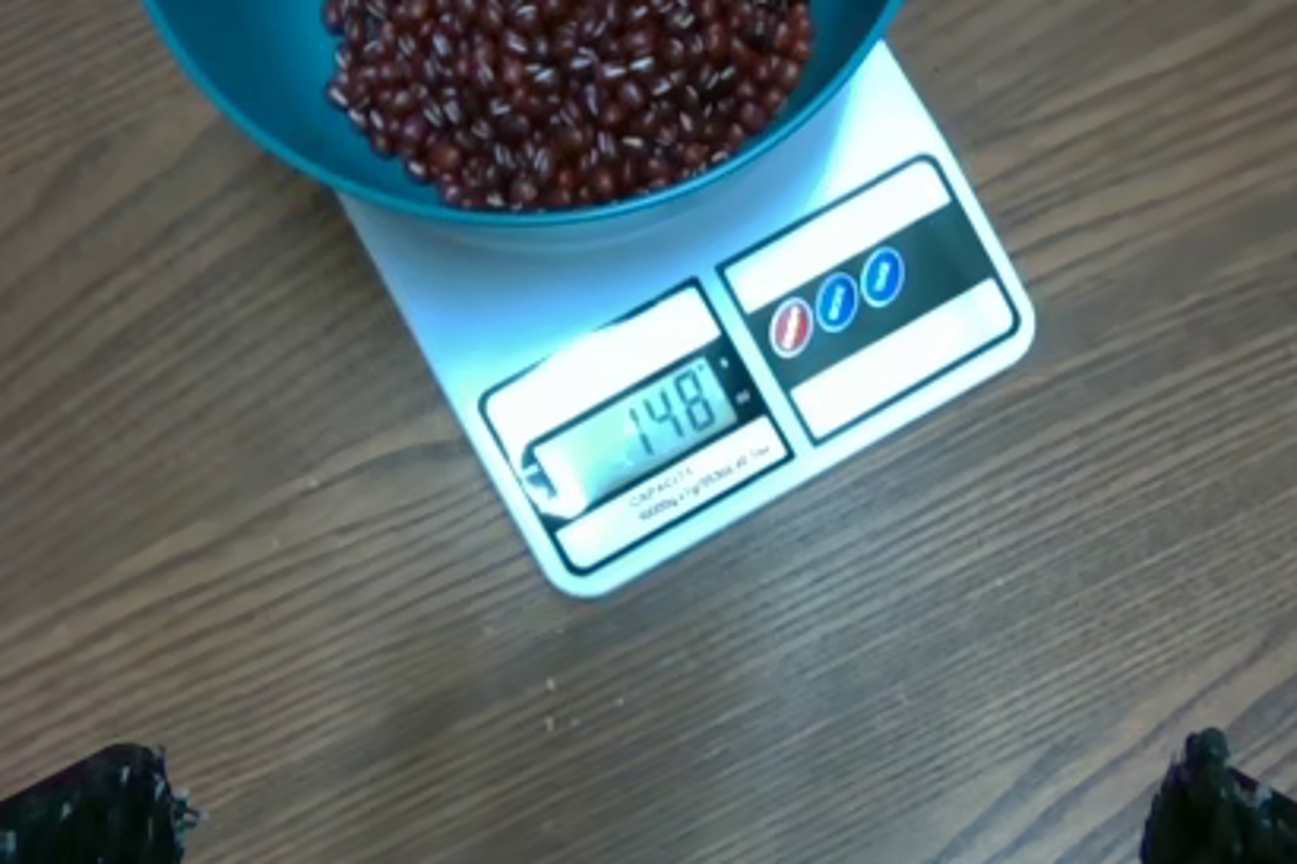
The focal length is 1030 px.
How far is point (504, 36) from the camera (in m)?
0.25
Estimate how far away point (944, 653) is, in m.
0.29
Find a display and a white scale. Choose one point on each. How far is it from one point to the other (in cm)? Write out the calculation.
Display: at (669, 413), depth: about 27.7 cm
White scale: at (691, 346), depth: about 27.7 cm
Offset in the image plane: about 1.9 cm
Depth offset = 27.7 - 27.7 = 0.0 cm
Distance = sqrt(offset in the image plane^2 + depth offset^2) = sqrt(1.9^2 + 0.0^2) = 1.9 cm
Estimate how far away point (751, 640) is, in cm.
28.7
